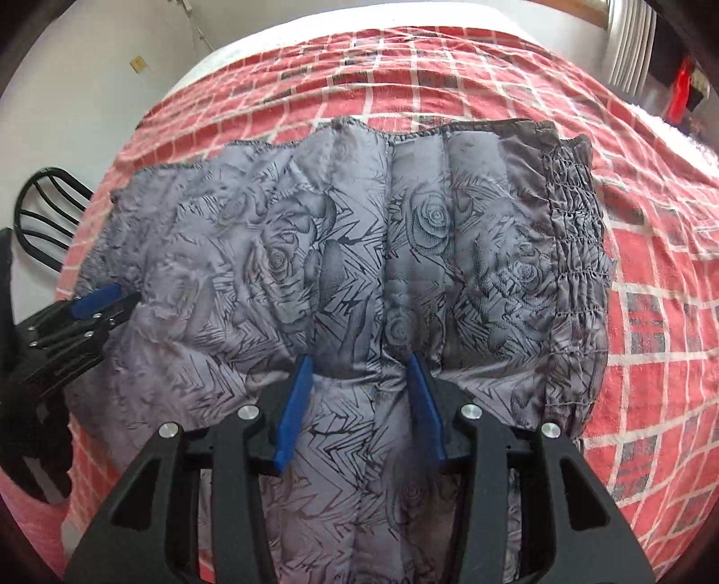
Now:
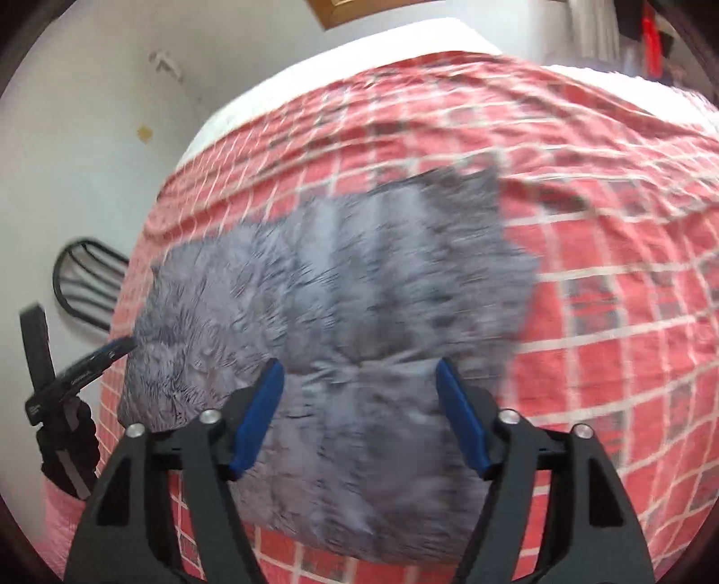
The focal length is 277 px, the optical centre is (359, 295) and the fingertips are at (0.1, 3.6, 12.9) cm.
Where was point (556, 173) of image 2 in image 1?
[616, 180]
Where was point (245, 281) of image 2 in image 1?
[234, 215]
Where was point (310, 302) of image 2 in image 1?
[352, 273]
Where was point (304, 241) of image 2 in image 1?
[337, 177]
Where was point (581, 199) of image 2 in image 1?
[641, 212]
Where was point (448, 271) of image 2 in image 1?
[543, 257]
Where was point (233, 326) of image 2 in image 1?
[213, 282]
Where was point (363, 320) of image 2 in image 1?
[426, 308]
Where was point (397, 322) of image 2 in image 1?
[473, 320]
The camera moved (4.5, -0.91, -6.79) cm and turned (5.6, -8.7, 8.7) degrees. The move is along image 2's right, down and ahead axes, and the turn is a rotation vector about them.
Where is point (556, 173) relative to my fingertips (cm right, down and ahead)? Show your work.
Match in image 1: (616, 180)
Lens distortion: too large to triangulate
Estimated depth ~ 18.8 cm
Right of the camera ~ 18.1 cm
Down from the camera ~ -11.2 cm
From the fingertips = (right, down, depth) - fingertips = (18.1, -11.2, 18.8) - (0.1, 3.6, 12.9) = (18.0, -14.8, 5.9) cm
Would the fingertips close on that exact spot? no
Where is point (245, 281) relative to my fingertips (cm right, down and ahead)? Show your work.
Match in image 1: (234, 215)
Lens distortion: too large to triangulate
Estimated depth ~ 25.8 cm
Right of the camera ~ -11.3 cm
Down from the camera ~ -1.3 cm
From the fingertips = (right, down, depth) - fingertips = (-11.3, -1.3, 25.8) - (0.1, 3.6, 12.9) = (-11.4, -4.9, 12.9) cm
Would the fingertips close on that exact spot? no
